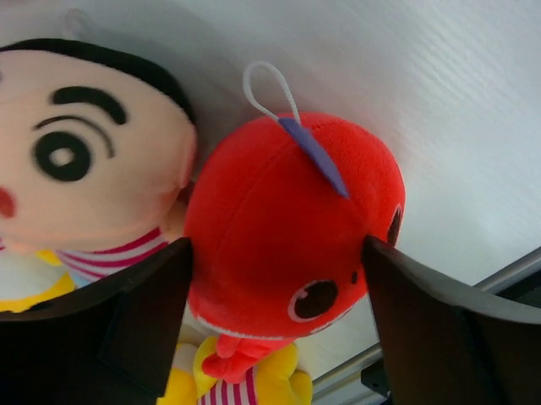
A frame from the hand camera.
Looking through the camera, the spot at pixel (5, 258) is about 22.7 centimeters away.
Looking through the camera, the spot at pixel (392, 225) is about 14.6 centimeters away.
Looking through the camera, the spot at pixel (2, 218) is about 14.0 centimeters away.
Looking through the camera, the spot at pixel (357, 35) is about 15.9 centimeters away.
Looking through the camera, the spot at pixel (390, 302) is about 10.0 centimeters away.
Looking through the camera, the spot at pixel (489, 259) is about 21.7 centimeters away.
The real-world distance between the spot at pixel (2, 218) and the spot at pixel (357, 35) is approximately 18.1 centimeters.
